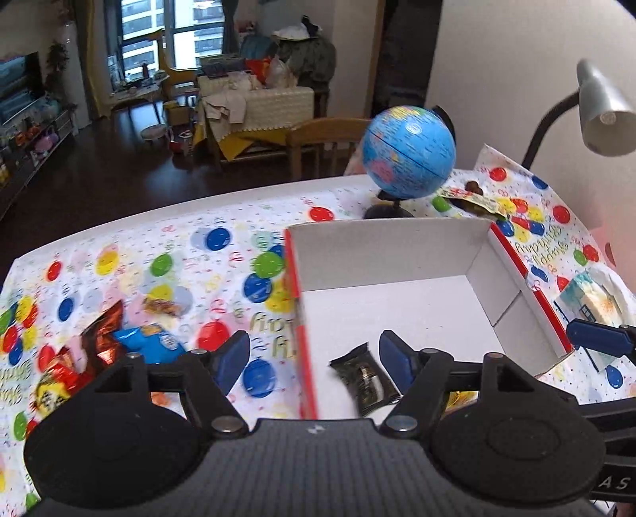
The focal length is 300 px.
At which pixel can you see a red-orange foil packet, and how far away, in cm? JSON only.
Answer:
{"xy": [97, 342], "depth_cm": 24.6}

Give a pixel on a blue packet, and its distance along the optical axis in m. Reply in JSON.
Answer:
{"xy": [153, 342], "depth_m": 0.274}

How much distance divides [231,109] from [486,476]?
6.079 ft

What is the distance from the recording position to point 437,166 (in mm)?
341

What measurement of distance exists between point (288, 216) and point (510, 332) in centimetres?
37.8

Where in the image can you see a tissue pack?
[596,302]

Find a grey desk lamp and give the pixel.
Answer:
(600, 107)

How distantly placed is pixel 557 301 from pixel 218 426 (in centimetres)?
53.0

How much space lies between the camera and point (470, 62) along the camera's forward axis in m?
0.72

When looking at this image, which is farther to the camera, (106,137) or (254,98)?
(106,137)

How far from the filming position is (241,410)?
0.883ft

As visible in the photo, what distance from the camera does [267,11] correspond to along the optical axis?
2537 millimetres

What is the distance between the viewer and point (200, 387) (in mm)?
75

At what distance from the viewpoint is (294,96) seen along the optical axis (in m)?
1.62

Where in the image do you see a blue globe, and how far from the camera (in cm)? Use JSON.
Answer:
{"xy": [410, 153], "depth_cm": 33.5}

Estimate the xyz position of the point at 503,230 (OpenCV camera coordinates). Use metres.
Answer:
(0.367, -0.069, 0.493)

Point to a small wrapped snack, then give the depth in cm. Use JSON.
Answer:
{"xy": [163, 306], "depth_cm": 33.6}

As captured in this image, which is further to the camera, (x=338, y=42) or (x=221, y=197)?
(x=338, y=42)

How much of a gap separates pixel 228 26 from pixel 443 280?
15.172 ft

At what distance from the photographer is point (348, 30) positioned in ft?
4.83

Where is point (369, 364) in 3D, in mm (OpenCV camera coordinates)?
(55, 100, 286)

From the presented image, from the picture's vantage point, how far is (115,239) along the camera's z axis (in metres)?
0.43

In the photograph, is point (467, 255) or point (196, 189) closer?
point (467, 255)
